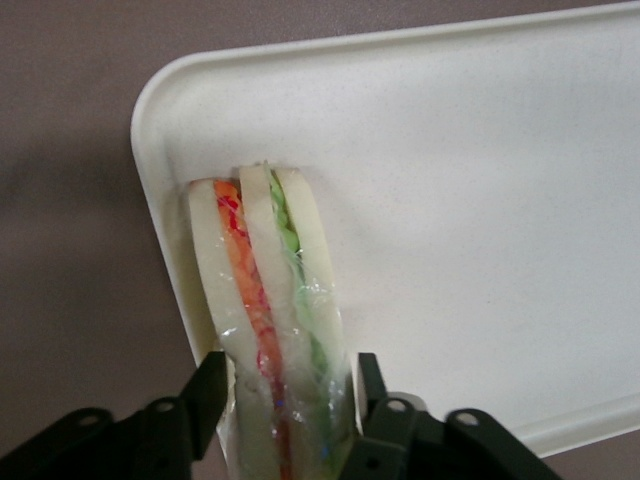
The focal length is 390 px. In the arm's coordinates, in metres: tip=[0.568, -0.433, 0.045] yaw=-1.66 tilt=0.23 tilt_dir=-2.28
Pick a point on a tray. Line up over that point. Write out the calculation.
Tray: at (465, 152)
Where the gripper would land: (293, 369)
Offset right in the image ≈ 0.093 m
Offset up in the image ≈ 0.085 m
Image right, in the arm's axes = (cos(yaw), sin(yaw)) = (cos(-1.66), sin(-1.66)) = (-0.089, -0.996)
Image up, in the arm's axes = (-sin(yaw), cos(yaw)) = (0.996, -0.089)
Move = offset right * image right + offset up * image up = 0.093 * (-0.089, -0.996) + 0.085 * (0.996, -0.089) = (0.076, -0.100) m
Goal = tip + move = (0.568, -0.433) + (0.076, -0.100) = (0.644, -0.533) m
Length of the move = sqrt(0.076^2 + (-0.100)^2) = 0.126 m
Already lined up (within 0.02 m)? 0.126 >= 0.02, so no
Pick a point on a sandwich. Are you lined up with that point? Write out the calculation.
Sandwich: at (256, 225)
Where the gripper would land: (293, 369)
Offset right in the image ≈ -0.011 m
Offset up in the image ≈ 0.061 m
Image right, in the arm's axes = (cos(yaw), sin(yaw)) = (cos(-1.66), sin(-1.66)) = (-0.089, -0.996)
Image up, in the arm's axes = (-sin(yaw), cos(yaw)) = (0.996, -0.089)
Move = offset right * image right + offset up * image up = -0.011 * (-0.089, -0.996) + 0.061 * (0.996, -0.089) = (0.062, 0.006) m
Goal = tip + move = (0.568, -0.433) + (0.062, 0.006) = (0.630, -0.427) m
Length of the move = sqrt(0.062^2 + 0.006^2) = 0.062 m
Lined up (within 0.02 m)? 0.062 >= 0.02, so no
